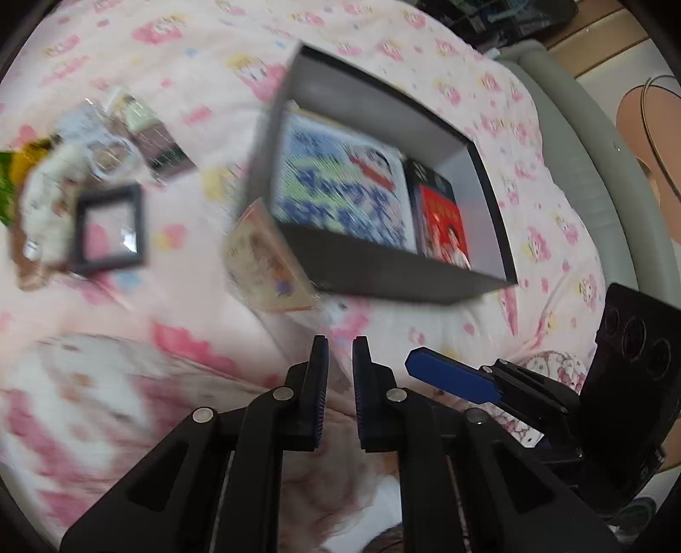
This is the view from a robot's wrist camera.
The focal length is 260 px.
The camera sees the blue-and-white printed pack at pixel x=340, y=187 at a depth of 24.5 centimeters.
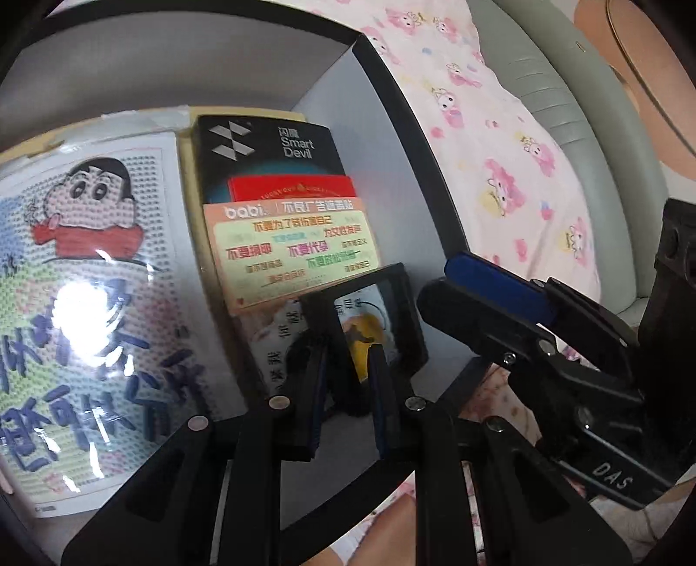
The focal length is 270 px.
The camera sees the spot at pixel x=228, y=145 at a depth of 12.2 centimeters.
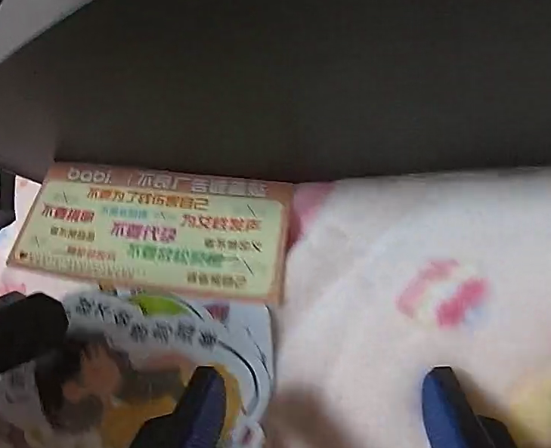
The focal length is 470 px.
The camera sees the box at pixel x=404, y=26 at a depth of 9.2 centimeters.
